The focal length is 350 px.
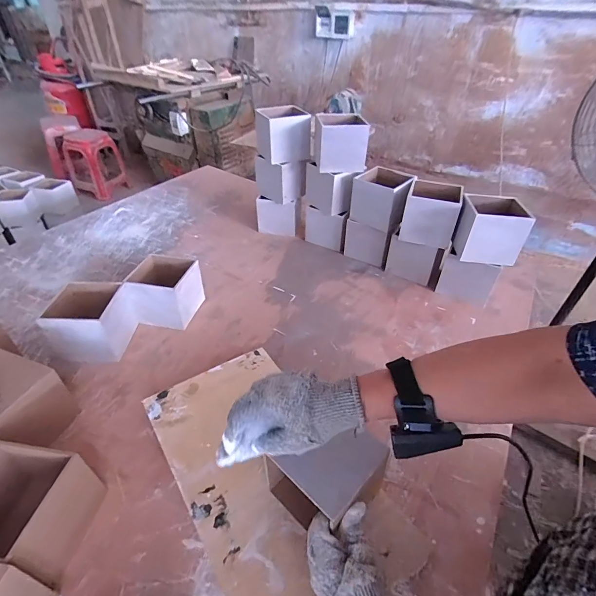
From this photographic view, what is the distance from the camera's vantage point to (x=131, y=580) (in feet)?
1.367

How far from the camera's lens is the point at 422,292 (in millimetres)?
839

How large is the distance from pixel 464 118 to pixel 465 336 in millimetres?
2066

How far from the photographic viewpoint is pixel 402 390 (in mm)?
342

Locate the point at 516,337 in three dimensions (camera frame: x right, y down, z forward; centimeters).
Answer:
(20.3, 3.7, 32.6)

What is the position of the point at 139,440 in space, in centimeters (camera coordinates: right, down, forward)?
(-24.8, 22.3, 54.7)

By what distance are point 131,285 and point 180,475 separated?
0.370m

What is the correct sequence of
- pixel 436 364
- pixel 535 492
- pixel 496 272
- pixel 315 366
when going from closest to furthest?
pixel 436 364, pixel 315 366, pixel 496 272, pixel 535 492

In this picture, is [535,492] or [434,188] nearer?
[434,188]

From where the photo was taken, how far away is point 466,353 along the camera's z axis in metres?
0.336

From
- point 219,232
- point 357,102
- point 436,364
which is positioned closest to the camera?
point 436,364

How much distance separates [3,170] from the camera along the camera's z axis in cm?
159.6

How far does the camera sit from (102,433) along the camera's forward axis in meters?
0.560

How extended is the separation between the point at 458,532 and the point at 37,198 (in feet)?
6.000

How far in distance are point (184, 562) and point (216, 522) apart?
5.3 centimetres

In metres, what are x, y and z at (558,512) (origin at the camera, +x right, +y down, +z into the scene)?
(0.834, 0.686, 1.126)

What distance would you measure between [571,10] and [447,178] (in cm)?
100.8

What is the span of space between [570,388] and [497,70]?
8.033ft

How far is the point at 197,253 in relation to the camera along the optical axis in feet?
3.204

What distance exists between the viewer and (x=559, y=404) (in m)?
0.292

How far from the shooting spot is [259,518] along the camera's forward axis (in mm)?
462

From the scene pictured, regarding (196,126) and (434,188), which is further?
(196,126)

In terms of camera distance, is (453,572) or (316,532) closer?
(316,532)
